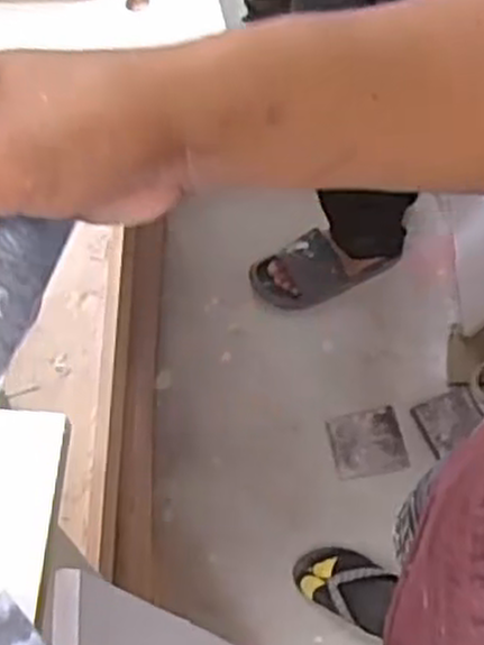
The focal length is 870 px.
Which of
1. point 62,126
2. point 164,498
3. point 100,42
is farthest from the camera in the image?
point 164,498

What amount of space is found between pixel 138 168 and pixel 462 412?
1278 millimetres

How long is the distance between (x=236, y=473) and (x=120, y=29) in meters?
0.725

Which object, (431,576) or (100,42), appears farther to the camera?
(100,42)

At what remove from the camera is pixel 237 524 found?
1452mm

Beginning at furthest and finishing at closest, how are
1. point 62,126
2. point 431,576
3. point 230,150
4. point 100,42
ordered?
point 100,42 > point 431,576 > point 230,150 > point 62,126

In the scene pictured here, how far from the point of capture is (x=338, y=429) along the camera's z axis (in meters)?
1.529

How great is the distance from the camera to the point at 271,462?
4.958 ft

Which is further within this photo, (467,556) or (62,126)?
(467,556)

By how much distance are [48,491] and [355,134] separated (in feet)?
0.795

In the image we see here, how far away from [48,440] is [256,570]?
3.301 feet

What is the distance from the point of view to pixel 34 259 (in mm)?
332

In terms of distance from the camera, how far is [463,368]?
1.575 metres

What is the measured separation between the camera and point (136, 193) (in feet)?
1.062

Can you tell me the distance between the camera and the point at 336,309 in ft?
5.361

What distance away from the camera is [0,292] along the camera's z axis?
0.329 m

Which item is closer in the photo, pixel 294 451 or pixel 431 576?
pixel 431 576

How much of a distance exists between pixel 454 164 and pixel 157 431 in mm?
1212

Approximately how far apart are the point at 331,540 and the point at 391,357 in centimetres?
38.7

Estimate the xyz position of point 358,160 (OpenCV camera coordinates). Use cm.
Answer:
(4.6, -6.2, 36.2)

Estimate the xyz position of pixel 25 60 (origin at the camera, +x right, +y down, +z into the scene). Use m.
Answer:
(-0.075, -0.088, 0.312)

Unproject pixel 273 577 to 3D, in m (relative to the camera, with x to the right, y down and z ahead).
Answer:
(0.052, 0.423, 1.391)

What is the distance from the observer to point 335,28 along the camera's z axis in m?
0.343
